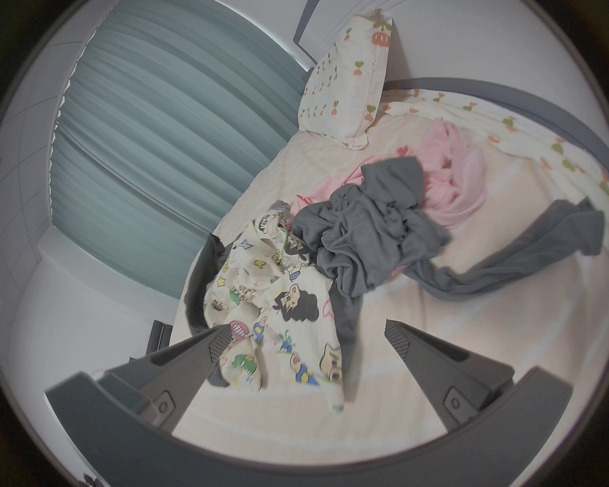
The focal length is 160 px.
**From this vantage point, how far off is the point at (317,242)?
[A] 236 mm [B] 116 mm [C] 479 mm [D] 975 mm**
[A] 236 mm

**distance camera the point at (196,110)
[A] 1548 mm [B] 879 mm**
[B] 879 mm

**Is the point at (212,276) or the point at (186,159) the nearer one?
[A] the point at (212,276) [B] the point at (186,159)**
[A] the point at (212,276)

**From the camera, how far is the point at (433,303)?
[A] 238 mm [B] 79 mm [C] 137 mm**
[C] 137 mm

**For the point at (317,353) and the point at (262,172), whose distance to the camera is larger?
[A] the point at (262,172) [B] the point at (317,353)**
[A] the point at (262,172)

